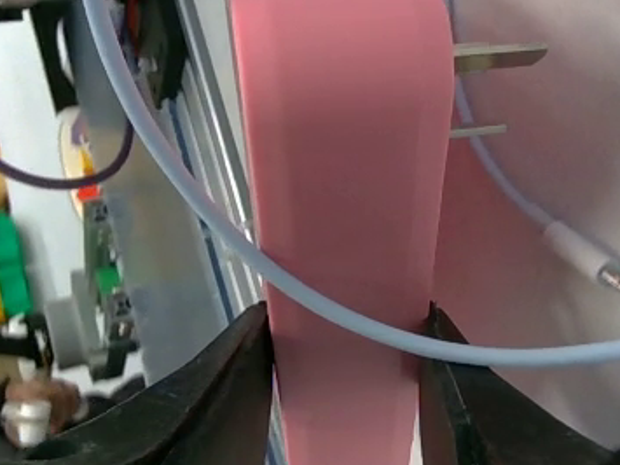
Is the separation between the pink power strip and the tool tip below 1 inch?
No.
